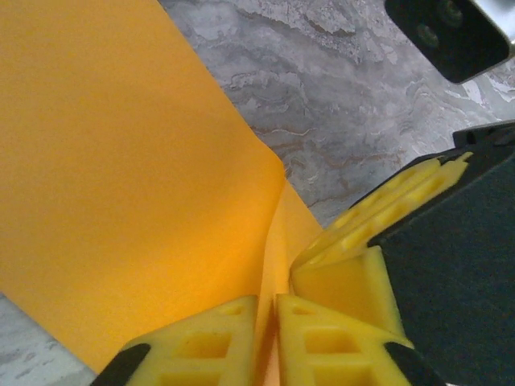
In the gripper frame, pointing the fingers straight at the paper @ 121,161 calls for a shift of 5 centimetres left and 4 centimetres up.
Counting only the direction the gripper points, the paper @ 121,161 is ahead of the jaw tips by 3 centimetres.
